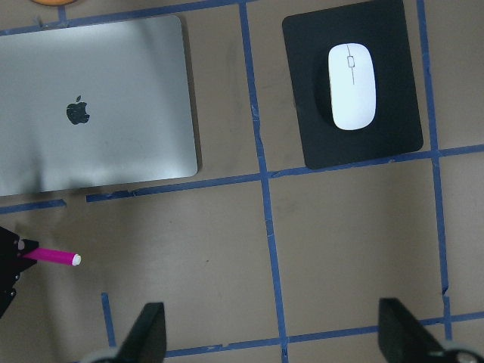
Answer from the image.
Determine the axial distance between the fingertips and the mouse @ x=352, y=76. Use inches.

12.3

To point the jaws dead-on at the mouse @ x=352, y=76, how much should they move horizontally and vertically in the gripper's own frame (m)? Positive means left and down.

-0.128, -0.159

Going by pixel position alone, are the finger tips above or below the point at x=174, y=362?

above

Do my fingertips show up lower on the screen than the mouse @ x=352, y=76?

yes

